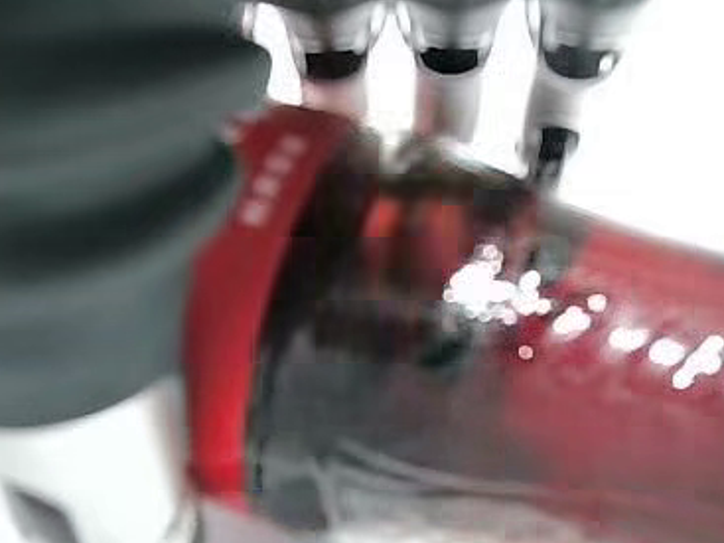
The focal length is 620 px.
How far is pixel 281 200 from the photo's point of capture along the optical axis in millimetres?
92

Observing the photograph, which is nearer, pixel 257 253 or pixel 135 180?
pixel 135 180

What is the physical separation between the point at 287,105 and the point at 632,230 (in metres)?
0.057

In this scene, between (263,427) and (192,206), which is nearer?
(192,206)

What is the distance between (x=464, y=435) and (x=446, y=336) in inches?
0.57

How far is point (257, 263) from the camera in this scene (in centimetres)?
8.9

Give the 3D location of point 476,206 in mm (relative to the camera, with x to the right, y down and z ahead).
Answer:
(17, -9, 93)

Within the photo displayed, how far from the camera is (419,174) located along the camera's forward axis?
9.6cm

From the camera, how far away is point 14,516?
0.248ft

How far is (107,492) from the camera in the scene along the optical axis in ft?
0.240

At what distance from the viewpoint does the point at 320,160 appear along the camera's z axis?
96mm

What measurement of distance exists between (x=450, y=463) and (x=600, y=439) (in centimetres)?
2.0

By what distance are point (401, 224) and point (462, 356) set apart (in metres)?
0.021

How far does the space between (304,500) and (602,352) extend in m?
0.049

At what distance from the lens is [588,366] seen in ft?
0.276

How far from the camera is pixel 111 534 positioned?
0.253ft

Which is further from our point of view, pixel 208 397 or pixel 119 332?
pixel 208 397

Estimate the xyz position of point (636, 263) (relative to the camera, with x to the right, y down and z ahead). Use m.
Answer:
(0.039, -0.001, 0.090)

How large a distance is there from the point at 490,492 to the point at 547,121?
9.3 centimetres

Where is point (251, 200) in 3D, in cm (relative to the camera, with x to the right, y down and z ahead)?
(-1.6, -1.0, 9.1)

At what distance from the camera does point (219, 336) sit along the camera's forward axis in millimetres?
88
